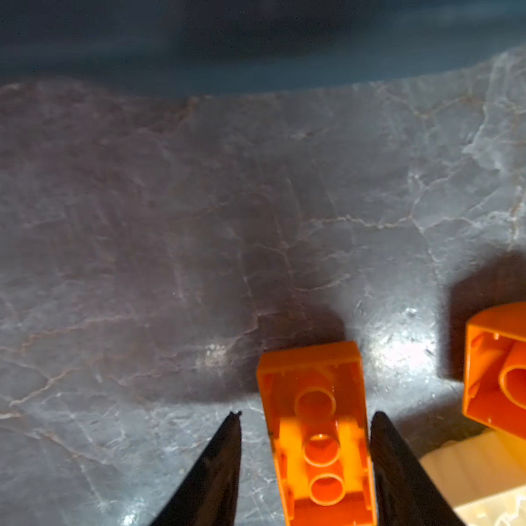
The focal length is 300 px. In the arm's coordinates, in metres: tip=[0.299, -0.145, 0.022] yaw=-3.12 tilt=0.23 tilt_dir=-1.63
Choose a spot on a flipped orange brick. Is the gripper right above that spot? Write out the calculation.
Flipped orange brick: pixel (319, 436)
Spot straight below the gripper: (306, 427)
Offset right in the image ≈ 0.003 m
Offset up in the image ≈ 0.003 m
Image right, in the arm's axes = (cos(yaw), sin(yaw)) = (cos(-3.12), sin(-3.12)) = (-1.000, -0.022)
Image up, in the arm's axes = (-sin(yaw), cos(yaw)) = (0.022, -1.000)
Move = offset right * image right + offset up * image up = 0.003 * (-1.000, -0.022) + 0.003 * (0.022, -1.000) = (-0.003, -0.003) m
Target = tip + move = (0.299, -0.145) + (-0.003, -0.003) = (0.296, -0.148) m
Distance to move = sqrt((-0.003)^2 + (-0.003)^2) = 0.004 m
Lined up (within 0.02 m)? 0.004 < 0.02, so yes
